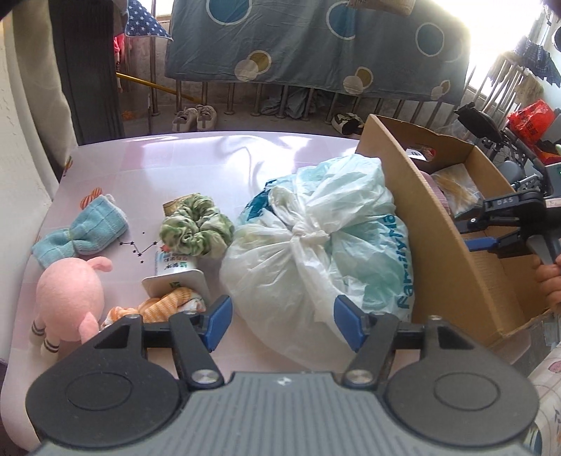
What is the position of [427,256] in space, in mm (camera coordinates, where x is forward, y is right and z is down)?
(250, 156, 21)

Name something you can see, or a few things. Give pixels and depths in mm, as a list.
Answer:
- knotted plastic bag (315, 239): 226 mm
- cardboard box (431, 225): 245 mm

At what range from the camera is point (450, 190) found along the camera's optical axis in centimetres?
42.4

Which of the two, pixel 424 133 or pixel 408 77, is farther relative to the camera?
pixel 408 77

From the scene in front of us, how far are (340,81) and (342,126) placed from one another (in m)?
0.258

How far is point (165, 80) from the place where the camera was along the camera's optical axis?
108.9 cm

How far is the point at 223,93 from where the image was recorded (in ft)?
4.099

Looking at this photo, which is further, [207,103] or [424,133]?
[207,103]

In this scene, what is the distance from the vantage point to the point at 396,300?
8.59 inches

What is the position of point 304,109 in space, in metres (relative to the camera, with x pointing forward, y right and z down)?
(1.335, 0.114, -0.713)

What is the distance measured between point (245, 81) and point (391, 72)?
2.552 feet

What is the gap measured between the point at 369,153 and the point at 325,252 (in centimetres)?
22.3

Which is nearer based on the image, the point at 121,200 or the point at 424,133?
the point at 121,200

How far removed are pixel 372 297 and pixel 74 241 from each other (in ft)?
1.137

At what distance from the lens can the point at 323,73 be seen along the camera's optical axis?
1.134m

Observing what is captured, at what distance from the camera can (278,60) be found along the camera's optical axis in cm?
106.0

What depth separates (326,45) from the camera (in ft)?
3.310

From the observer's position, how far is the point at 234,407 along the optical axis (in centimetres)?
4.8
